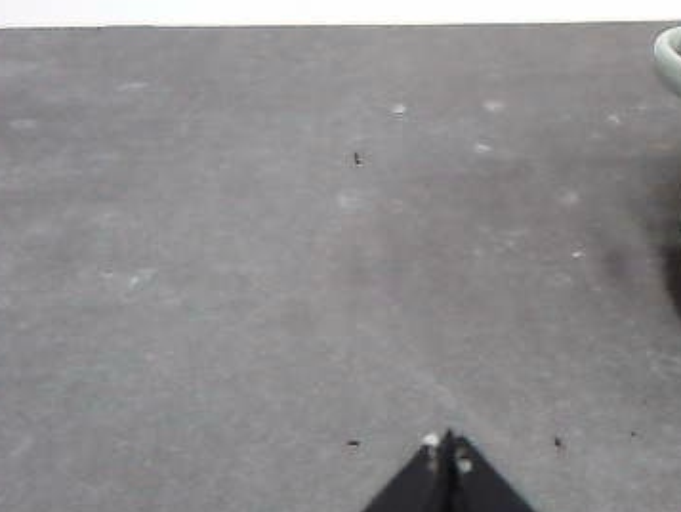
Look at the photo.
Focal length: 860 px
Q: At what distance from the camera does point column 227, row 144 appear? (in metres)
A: Close to 0.546 m.
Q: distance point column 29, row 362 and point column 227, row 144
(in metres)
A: approx 0.221 m
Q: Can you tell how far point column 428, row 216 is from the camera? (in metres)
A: 0.453 m or so.
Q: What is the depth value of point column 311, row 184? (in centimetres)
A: Depth: 49.3 cm.
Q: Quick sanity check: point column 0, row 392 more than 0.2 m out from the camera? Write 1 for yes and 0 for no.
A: 1
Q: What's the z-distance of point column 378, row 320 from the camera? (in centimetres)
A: It's 37.4 cm away.
